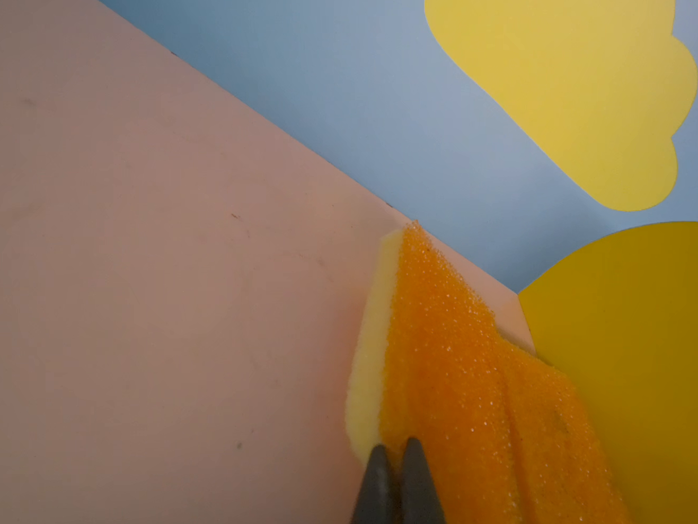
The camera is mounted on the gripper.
> How far off is pixel 664,380 from whoever took this picture?
Approximately 164 mm.
> Less than 200 mm between the lens and pixel 228,327? Answer yes or no.
Yes.
> From where this photo was taken, how far away is pixel 80,282?
Approximately 109 mm.
> Estimate the distance from the camera to pixel 343,145.
Approximately 356 mm.
> For this photo, is pixel 610,53 or pixel 635,238 closer to the camera?
Pixel 635,238.
> Give the depth of pixel 572,95 relative to the camera.
Approximately 265 mm.
